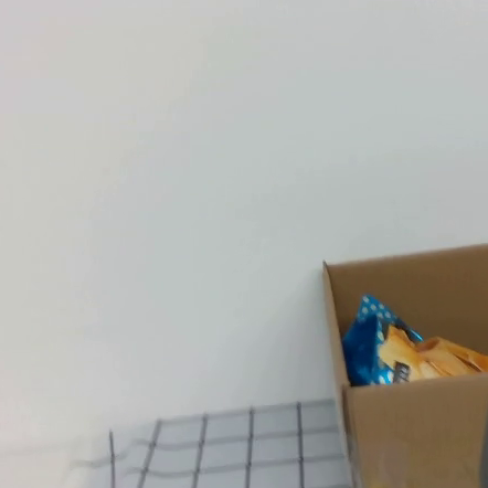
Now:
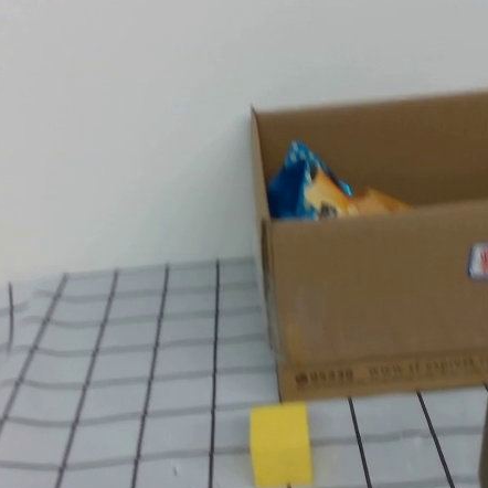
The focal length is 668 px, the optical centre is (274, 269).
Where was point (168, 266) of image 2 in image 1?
[252, 409]
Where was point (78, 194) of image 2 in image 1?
[171, 350]
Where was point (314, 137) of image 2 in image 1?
[383, 290]
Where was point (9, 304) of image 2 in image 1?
[110, 452]
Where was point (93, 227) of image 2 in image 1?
[184, 378]
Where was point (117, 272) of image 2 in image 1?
[206, 417]
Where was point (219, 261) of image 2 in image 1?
[299, 403]
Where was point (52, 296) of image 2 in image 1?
[148, 444]
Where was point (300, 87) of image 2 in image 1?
[368, 247]
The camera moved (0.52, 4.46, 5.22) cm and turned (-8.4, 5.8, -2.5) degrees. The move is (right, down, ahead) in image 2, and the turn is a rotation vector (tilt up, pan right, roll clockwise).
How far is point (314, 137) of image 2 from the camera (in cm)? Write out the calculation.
In image 1: (383, 290)
Lens distortion: small
Without the rotation = (383, 290) rotated by (8.4, -5.8, 2.5) degrees = (316, 195)
Shift in y = 195 - 137 = 58 px
Pixels from centre = 195 - 269 = -74 px
Depth = (focal length * move down - pixels from centre * move ahead) / shift = (668 * 4.46 - (-74) * 5.22) / 58 = (2979.28 - (-386.28)) / 58 = 3365.56 / 58 = 58.0 cm
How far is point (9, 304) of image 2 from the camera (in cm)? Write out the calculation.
In image 1: (110, 452)
Lens distortion: small
Without the rotation = (110, 452) rotated by (8.4, -5.8, 2.5) degrees = (36, 345)
Shift in y = 345 - 304 = 41 px
Pixels from centre = 345 - 269 = 76 px
Depth = (focal length * move down - pixels from centre * move ahead) / shift = (668 * 4.46 - 76 * 5.22) / 41 = (2979.28 - 396.72) / 41 = 2582.56 / 41 = 63.0 cm
